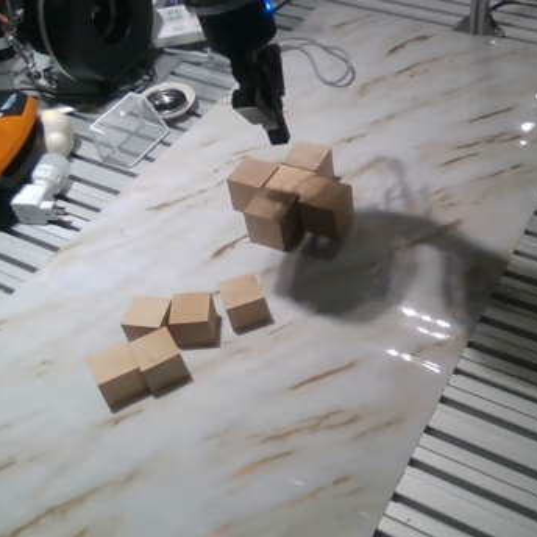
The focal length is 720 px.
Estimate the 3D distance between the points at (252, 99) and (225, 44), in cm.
5.9
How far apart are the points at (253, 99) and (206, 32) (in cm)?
8.1
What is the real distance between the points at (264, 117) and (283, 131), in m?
0.051
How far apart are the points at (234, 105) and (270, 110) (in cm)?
5.8
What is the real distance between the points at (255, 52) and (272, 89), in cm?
4.4
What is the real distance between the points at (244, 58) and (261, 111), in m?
0.057
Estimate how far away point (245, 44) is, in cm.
73.1
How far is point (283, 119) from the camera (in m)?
0.834
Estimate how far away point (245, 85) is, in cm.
75.0
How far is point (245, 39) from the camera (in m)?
0.729
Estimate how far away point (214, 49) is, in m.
0.745
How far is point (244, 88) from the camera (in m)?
0.747
